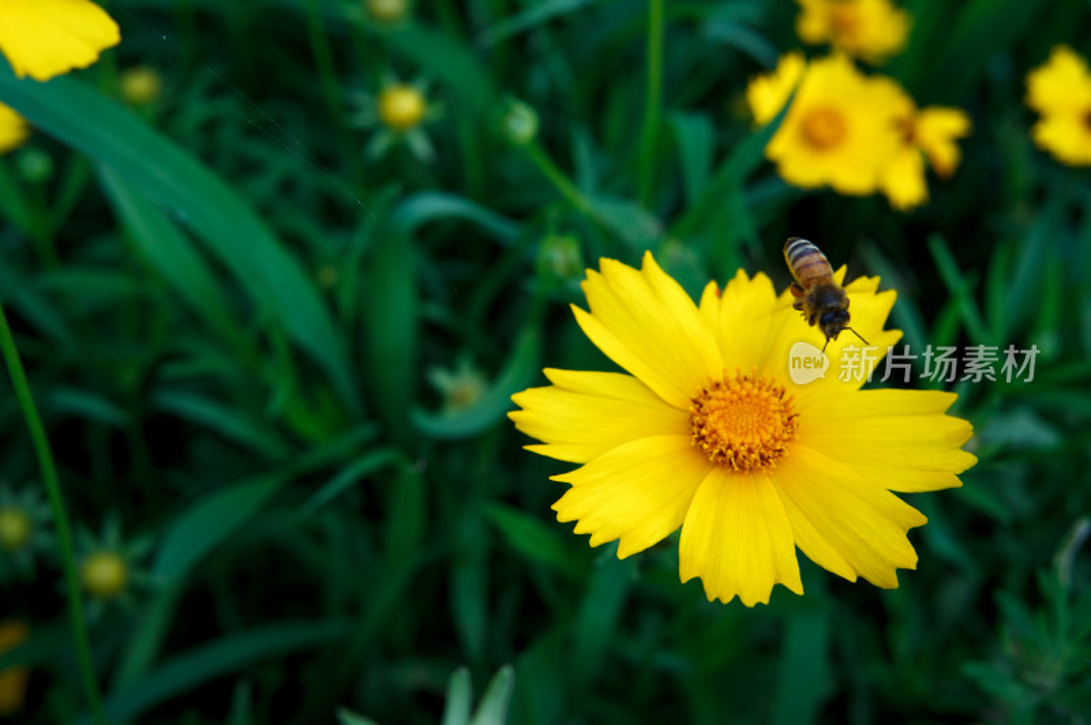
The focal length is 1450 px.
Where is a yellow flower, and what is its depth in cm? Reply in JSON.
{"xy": [739, 434], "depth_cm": 16.3}
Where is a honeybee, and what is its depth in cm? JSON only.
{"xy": [817, 289], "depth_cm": 16.0}
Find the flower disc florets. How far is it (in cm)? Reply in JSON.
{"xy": [742, 421], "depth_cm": 16.3}
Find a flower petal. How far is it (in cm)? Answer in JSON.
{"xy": [891, 436], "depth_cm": 15.9}
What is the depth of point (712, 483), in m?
0.161
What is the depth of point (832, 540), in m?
0.157
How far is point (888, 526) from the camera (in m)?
0.154
